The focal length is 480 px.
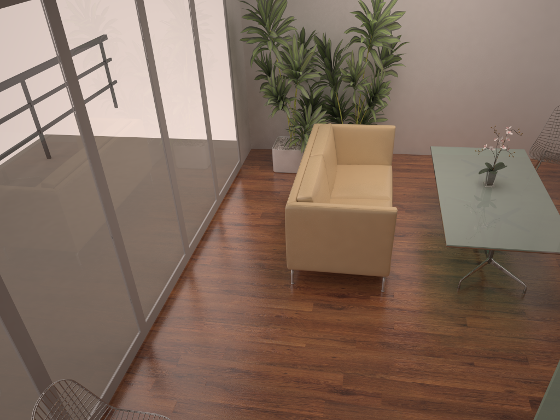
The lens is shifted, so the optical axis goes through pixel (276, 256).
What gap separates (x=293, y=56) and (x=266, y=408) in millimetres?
3607

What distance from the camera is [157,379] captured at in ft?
11.3

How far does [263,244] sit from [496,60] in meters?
3.44

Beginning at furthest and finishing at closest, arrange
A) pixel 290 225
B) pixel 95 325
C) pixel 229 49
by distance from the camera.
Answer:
pixel 229 49, pixel 290 225, pixel 95 325

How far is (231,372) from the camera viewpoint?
3.48 metres

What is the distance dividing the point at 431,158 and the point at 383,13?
2.02 metres

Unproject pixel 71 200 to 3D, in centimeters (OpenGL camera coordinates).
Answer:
(-115, 31, -271)

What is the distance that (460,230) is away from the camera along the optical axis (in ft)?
12.5

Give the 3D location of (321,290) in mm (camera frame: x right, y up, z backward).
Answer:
(392, -287, -4171)

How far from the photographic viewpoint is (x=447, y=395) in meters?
3.23

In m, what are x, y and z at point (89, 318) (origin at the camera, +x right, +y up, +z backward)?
(-1.15, -0.38, -2.99)

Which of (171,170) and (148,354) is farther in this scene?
(171,170)

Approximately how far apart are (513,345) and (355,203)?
5.92 ft

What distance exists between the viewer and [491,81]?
5614 millimetres

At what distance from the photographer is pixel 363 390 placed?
3.29 metres

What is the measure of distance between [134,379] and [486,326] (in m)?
2.68

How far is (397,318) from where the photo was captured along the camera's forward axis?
3.85m

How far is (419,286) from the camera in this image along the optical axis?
415cm

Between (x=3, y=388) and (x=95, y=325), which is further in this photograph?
(x=95, y=325)

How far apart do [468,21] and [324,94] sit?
1.78m

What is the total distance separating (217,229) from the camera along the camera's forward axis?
5037 mm

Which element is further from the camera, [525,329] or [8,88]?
[525,329]

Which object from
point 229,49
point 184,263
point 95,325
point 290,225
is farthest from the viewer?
point 229,49
